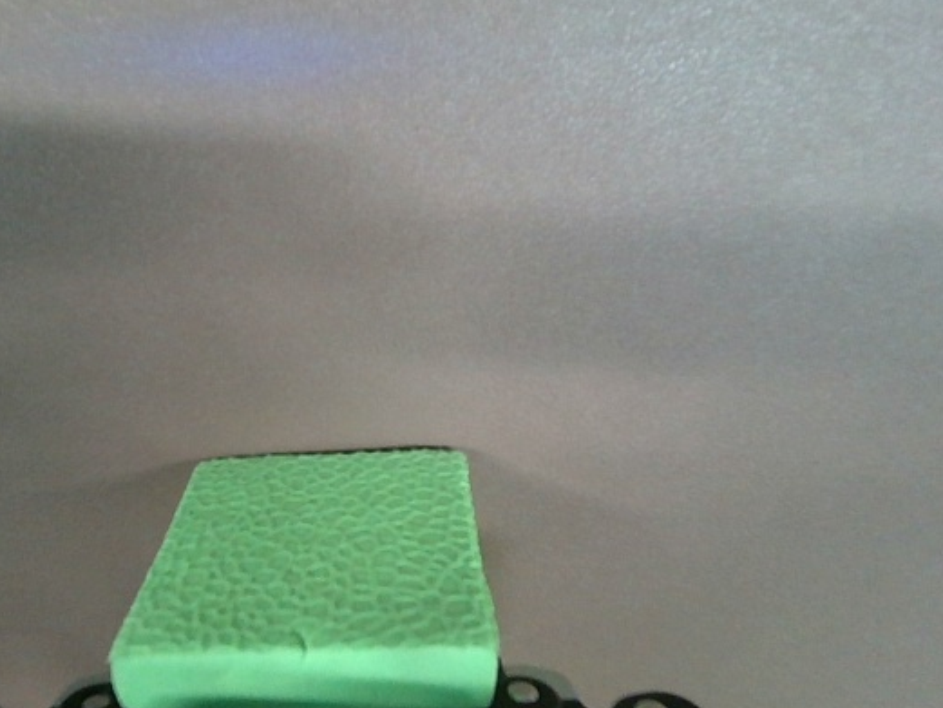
the green block at (x=317, y=578) depth (from camera): 11.5 cm.
required jaw opening for the green block at (x=317, y=578): 5.6 cm.
